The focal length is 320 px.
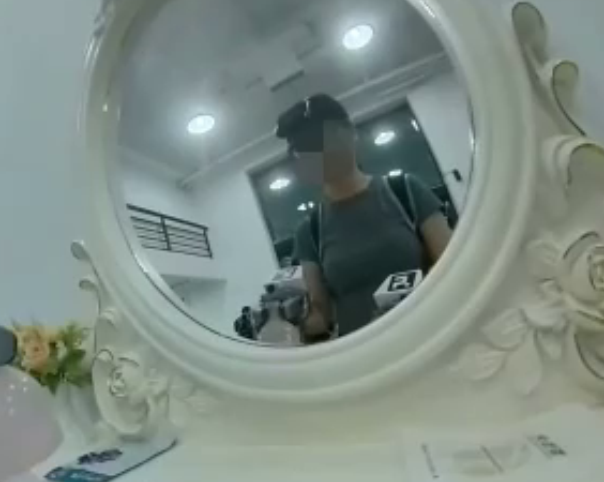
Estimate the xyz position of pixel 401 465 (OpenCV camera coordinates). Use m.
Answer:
(0.086, 0.152, 0.214)

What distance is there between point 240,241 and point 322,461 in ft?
0.807

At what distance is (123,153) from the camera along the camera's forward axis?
45.4 cm

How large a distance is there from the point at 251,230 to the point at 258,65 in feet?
0.674

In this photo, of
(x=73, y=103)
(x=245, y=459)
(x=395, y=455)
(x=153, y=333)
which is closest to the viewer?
(x=395, y=455)

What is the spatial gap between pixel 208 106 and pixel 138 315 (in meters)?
0.288

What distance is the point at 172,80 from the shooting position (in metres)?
0.443

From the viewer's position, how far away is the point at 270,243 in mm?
370

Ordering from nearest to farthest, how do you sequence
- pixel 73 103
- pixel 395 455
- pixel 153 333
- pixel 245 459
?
pixel 395 455 → pixel 245 459 → pixel 153 333 → pixel 73 103

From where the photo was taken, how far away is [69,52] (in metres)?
0.527

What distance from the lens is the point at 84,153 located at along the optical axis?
0.423 meters

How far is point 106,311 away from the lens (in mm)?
376

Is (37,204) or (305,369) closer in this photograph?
(305,369)

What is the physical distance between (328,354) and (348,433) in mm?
75

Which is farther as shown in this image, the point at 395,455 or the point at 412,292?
the point at 412,292

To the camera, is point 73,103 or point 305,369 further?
point 73,103

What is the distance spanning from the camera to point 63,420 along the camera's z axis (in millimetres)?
345

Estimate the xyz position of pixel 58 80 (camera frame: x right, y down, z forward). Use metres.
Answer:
(-0.438, -0.366, 0.533)

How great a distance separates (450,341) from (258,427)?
0.644 ft

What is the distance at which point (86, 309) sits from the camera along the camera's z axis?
403mm

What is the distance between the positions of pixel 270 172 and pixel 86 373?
1.274 feet

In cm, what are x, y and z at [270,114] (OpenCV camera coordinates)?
(-2.9, -14.6, 39.4)

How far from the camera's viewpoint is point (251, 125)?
40.0 centimetres
